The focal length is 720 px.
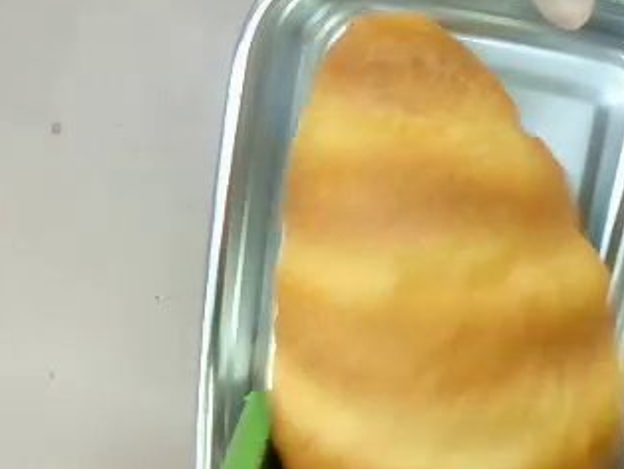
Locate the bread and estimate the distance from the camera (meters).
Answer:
(434, 318), 0.099 meters

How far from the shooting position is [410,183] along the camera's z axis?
10.0 centimetres

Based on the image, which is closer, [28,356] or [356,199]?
[356,199]

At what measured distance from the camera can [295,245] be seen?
10.9 centimetres

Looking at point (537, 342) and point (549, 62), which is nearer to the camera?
point (537, 342)

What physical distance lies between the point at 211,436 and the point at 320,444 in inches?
3.17

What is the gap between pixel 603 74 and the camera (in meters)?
0.20

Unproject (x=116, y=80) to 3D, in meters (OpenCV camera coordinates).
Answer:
(-0.061, -0.046, 0.210)

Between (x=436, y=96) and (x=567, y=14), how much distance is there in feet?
0.19

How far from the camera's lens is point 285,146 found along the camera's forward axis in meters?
0.20

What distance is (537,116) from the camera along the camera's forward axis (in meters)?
0.20

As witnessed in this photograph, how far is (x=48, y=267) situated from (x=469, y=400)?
17.1cm

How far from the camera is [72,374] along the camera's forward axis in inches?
9.50

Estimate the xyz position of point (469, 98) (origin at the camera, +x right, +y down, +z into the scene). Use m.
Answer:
(0.023, -0.020, 0.102)

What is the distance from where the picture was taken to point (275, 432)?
121mm

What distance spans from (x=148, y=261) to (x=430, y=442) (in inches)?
5.67

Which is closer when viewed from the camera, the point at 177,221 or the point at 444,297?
the point at 444,297

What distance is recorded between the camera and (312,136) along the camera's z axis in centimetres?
10.7
